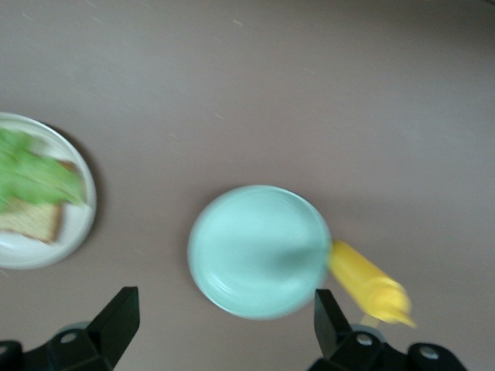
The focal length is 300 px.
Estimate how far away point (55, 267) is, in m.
0.43
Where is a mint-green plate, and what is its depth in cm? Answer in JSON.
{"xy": [258, 252], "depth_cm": 45.1}
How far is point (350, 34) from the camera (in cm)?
41.4
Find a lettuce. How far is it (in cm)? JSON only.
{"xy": [35, 174], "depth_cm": 37.7}
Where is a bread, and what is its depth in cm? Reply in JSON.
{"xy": [31, 220], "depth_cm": 39.7}
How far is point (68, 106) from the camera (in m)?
0.40
